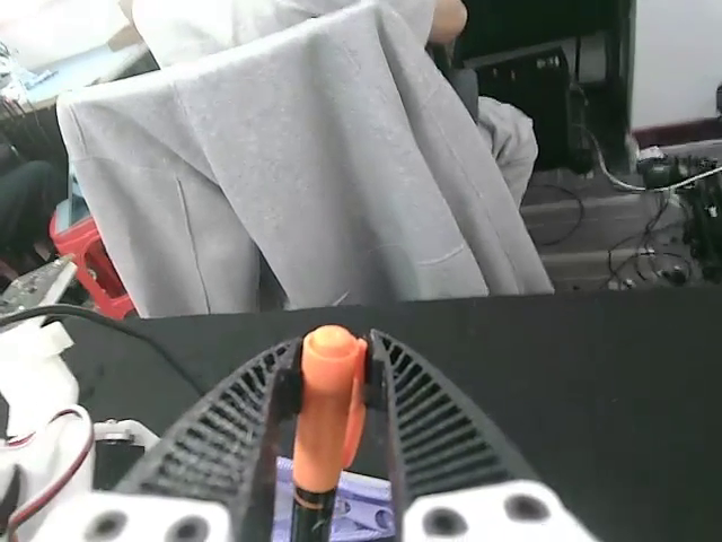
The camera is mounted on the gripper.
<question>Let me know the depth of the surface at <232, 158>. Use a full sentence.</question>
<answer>The surface at <232, 158> sits 57.8 centimeters from the camera.</answer>
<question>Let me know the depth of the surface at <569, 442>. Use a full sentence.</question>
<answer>The surface at <569, 442> sits 37.5 centimeters from the camera.</answer>
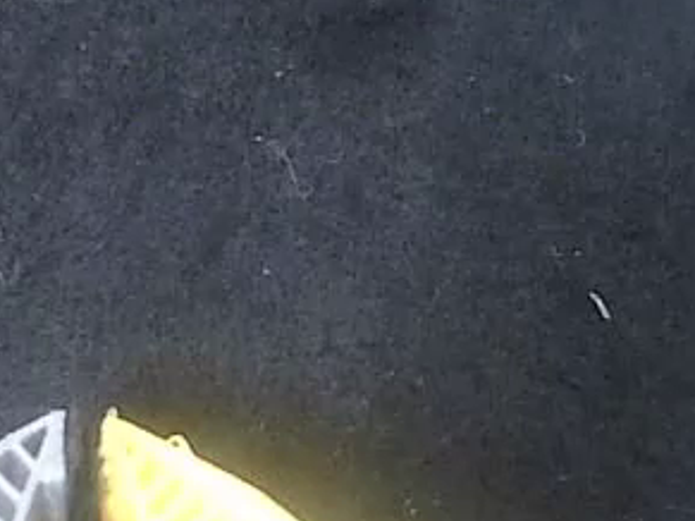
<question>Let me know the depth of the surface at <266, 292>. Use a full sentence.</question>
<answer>The surface at <266, 292> sits 16.1 centimeters from the camera.</answer>
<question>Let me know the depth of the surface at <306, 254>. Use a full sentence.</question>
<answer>The surface at <306, 254> sits 16.3 centimeters from the camera.</answer>
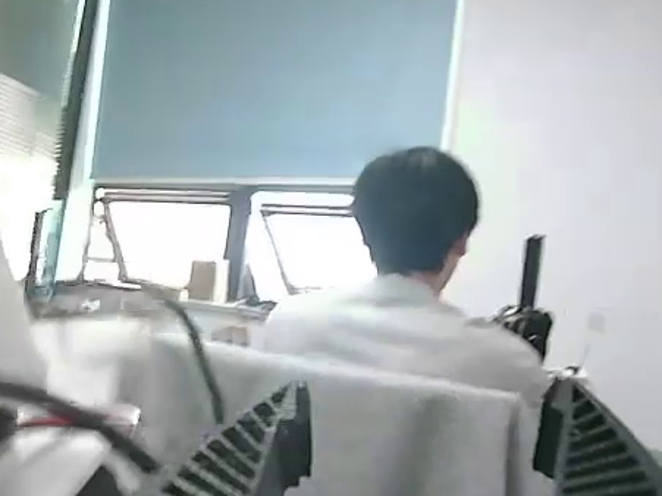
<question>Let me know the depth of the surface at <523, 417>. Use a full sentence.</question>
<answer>The surface at <523, 417> sits 57.2 centimeters from the camera.</answer>
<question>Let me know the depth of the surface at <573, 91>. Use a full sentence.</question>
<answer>The surface at <573, 91> sits 187.9 centimeters from the camera.</answer>
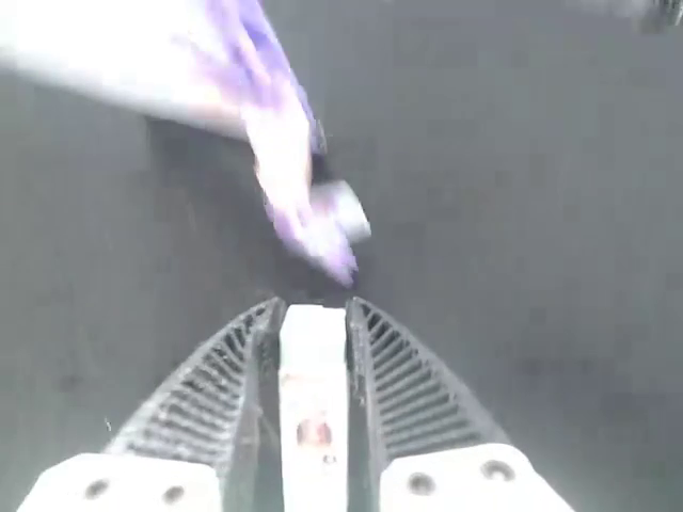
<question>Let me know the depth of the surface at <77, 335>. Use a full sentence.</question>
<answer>The surface at <77, 335> sits 28.8 centimeters from the camera.</answer>
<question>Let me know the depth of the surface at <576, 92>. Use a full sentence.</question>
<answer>The surface at <576, 92> sits 35.2 centimeters from the camera.</answer>
